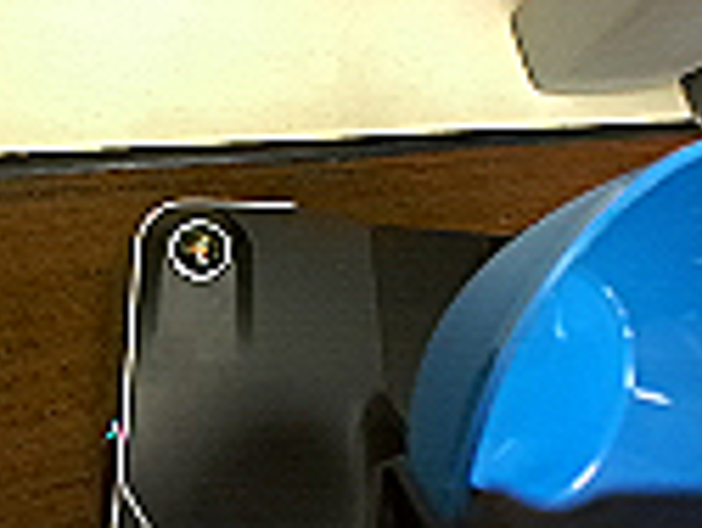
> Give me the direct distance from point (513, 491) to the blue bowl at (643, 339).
approximately 0.072 meters
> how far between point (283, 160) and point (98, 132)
approximately 0.296 meters
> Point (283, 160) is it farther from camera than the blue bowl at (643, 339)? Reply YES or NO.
YES
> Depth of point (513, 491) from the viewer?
approximately 0.163 meters
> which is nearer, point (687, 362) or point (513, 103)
point (687, 362)
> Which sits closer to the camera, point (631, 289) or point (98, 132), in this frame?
point (631, 289)
